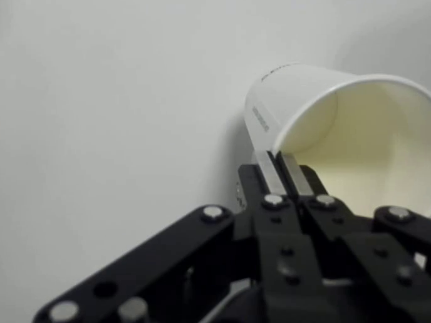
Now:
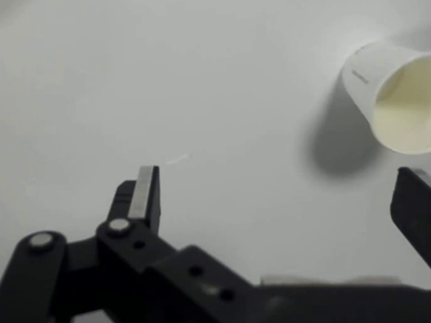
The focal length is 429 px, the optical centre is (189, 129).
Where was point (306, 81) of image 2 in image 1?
hidden
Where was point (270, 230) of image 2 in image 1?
out of view
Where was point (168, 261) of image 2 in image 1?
on the gripper
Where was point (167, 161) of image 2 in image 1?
hidden
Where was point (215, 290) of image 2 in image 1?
on the gripper
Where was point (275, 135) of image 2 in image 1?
hidden
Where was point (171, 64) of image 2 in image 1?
[125, 162]
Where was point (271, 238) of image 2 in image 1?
out of view
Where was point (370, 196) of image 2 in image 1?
out of view
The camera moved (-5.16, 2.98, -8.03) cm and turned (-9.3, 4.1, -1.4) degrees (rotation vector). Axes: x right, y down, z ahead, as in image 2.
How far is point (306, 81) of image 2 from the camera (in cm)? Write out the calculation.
In image 1: hidden, so can't triangulate
Depth ≈ 39.5 cm
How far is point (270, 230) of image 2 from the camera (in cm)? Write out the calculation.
In image 1: out of view, so can't triangulate
Depth ≈ 46.1 cm
